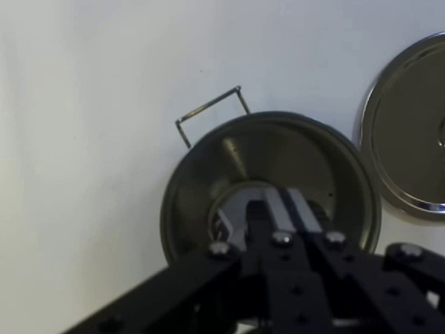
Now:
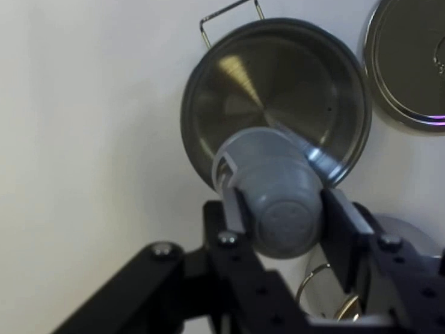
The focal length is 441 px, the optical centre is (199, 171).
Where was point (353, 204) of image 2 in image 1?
moved
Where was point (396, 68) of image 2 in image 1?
[397, 153]
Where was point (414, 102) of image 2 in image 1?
[419, 189]
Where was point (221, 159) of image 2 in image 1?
hidden
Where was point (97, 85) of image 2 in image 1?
[63, 182]
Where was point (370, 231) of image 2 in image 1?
on the gripper
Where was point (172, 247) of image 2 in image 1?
on the gripper
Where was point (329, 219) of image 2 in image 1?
on the gripper
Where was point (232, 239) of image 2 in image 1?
on the gripper
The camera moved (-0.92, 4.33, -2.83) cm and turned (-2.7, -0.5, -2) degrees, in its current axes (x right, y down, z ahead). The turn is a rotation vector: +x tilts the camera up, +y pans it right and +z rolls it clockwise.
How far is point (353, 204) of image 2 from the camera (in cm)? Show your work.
In image 1: it moved, so can't triangulate
Estimated depth ~ 15.6 cm
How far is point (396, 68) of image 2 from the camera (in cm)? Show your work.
In image 1: (397, 153)
Lens distortion: small
Without the rotation = (397, 153) rotated by (2.7, 0.5, 2) degrees = (403, 139)
Parallax in y = 139 - 68 = 71 px
Pixels from centre = 139 - 171 = -32 px
Depth = (focal length * move down - pixels from centre * move ahead) / parallax = (441 * 4.33 - (-32) * (-2.83)) / 71 = (1909.53 - 90.56) / 71 = 1818.97 / 71 = 25.6 cm
